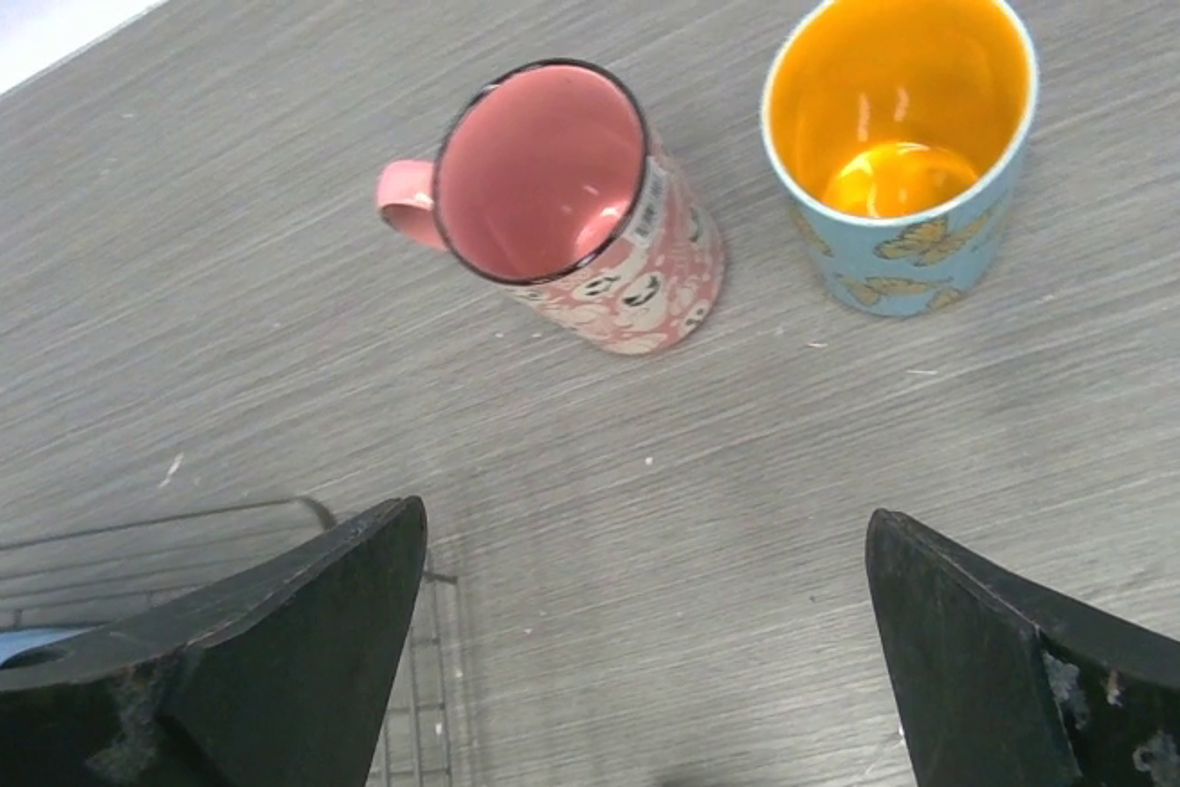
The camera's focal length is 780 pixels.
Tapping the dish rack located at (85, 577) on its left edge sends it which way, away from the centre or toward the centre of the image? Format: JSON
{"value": "toward the centre"}

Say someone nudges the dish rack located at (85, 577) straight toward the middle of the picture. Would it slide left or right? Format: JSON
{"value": "right"}

